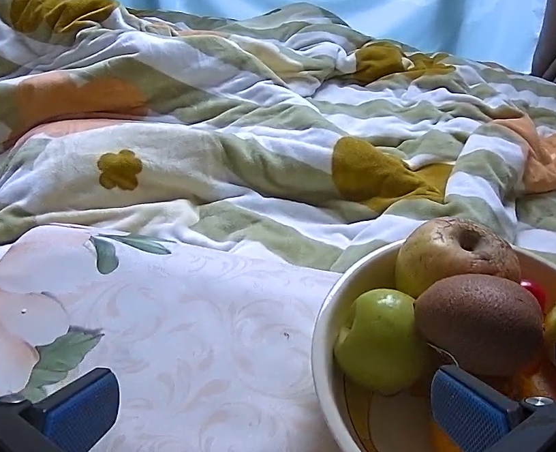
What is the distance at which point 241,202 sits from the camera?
68.4 centimetres

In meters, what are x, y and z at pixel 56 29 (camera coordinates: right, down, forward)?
(-0.430, -0.391, 0.879)

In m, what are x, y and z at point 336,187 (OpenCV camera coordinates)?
(0.079, -0.052, 0.688)

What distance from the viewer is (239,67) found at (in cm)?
87.3

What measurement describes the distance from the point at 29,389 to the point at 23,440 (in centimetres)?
20.5

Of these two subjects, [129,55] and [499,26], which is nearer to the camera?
[129,55]

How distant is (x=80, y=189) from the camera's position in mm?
659

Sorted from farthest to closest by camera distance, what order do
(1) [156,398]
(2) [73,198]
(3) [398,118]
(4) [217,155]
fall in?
(3) [398,118] > (4) [217,155] > (2) [73,198] > (1) [156,398]

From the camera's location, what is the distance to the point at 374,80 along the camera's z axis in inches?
40.10

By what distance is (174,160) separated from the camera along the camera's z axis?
692mm

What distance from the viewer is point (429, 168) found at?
767mm

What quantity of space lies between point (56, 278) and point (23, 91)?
0.602 metres

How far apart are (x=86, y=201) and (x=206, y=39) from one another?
39.0 cm

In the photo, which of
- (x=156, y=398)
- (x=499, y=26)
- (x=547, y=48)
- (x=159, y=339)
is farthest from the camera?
(x=499, y=26)

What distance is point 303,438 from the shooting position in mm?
243

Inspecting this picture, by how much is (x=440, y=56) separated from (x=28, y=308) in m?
1.048

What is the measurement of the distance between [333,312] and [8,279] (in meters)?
0.220

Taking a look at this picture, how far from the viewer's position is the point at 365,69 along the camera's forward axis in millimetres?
1020

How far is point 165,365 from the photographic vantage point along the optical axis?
273mm

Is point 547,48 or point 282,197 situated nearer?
point 282,197

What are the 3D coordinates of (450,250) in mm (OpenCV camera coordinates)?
(91, 12, 258)

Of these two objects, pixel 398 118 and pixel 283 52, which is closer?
pixel 398 118

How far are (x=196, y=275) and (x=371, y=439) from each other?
15.5 cm
